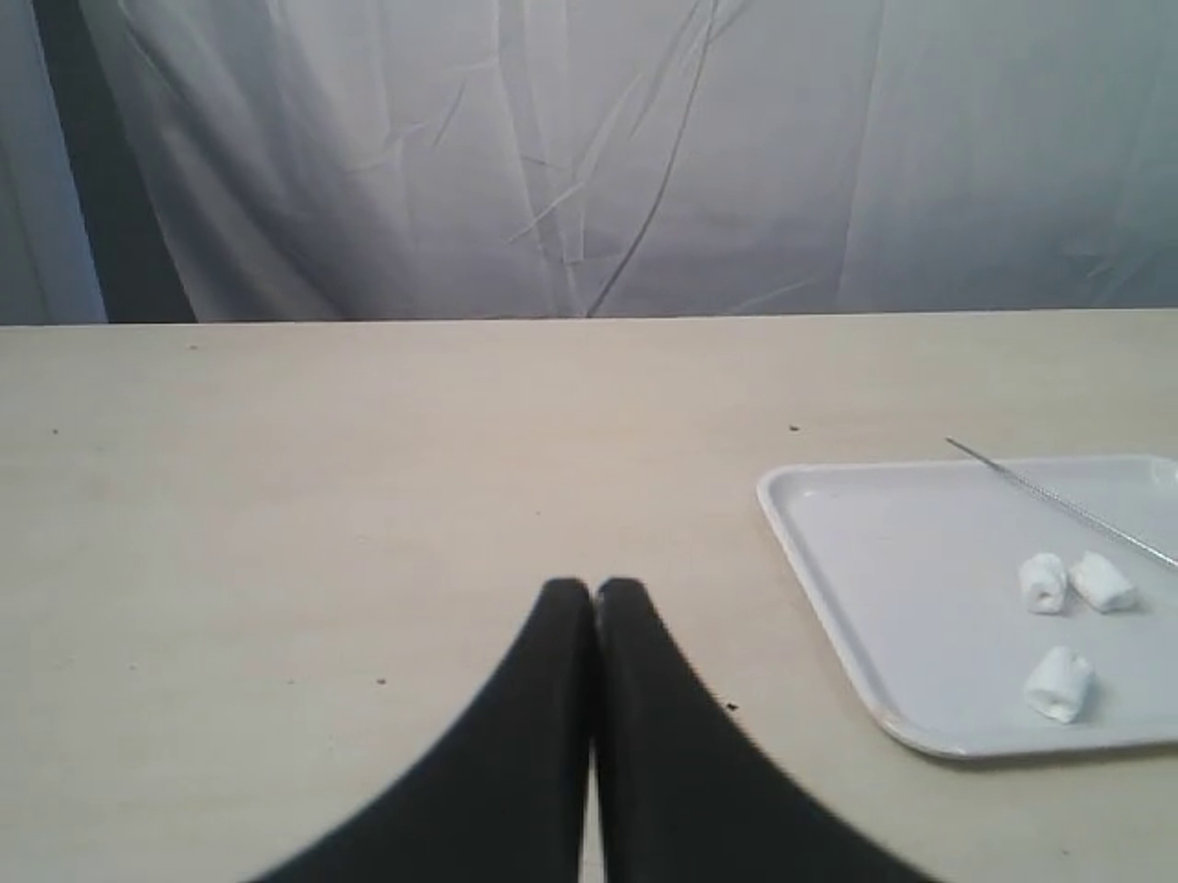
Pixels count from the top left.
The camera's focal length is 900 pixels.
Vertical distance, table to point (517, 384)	0 centimetres
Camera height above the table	27 centimetres
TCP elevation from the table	19 centimetres
